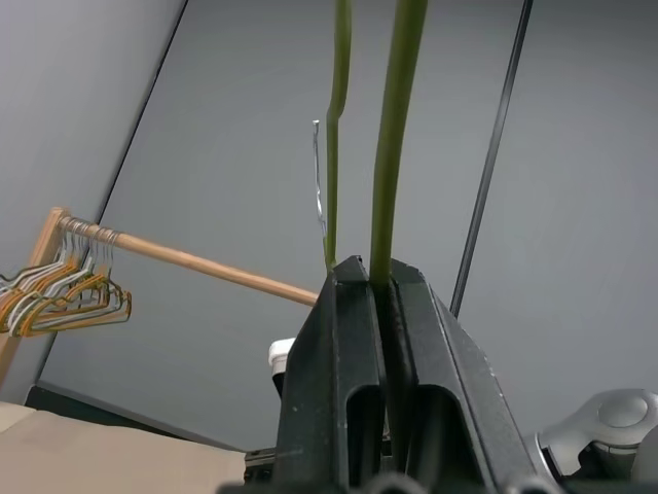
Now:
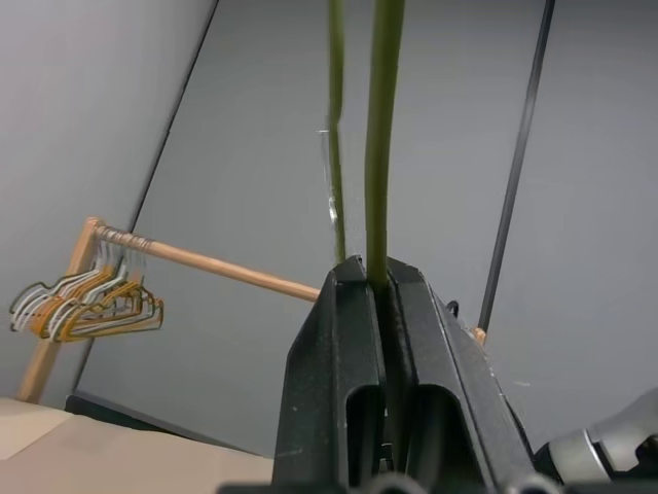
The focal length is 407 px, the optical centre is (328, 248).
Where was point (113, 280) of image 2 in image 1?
[79, 272]
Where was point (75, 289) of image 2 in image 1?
[37, 282]
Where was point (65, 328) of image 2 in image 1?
[26, 322]
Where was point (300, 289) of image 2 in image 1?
[272, 285]
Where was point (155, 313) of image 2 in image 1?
[123, 305]
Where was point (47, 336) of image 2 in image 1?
[7, 330]
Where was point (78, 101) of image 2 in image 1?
[44, 84]
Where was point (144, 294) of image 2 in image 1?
[111, 287]
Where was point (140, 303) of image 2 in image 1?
[107, 295]
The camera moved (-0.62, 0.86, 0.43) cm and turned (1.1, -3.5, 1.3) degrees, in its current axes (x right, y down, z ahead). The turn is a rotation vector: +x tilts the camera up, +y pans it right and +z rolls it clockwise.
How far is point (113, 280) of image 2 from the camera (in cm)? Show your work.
Match in image 1: (79, 272)
Lens distortion: small
With the camera's turn undone = (79, 272) rotated by (-1.1, 3.5, -1.3) degrees = (112, 284)
Shift in y = 284 - 280 = 4 px, too small to triangulate
Depth by eye ~ 70.9 cm
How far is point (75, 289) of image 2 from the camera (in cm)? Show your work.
Match in image 1: (37, 282)
Lens distortion: small
With the camera's turn undone = (37, 282) rotated by (-1.1, 3.5, -1.3) degrees = (73, 294)
Shift in y = 294 - 289 = 5 px, too small to triangulate
Depth by eye ~ 65.6 cm
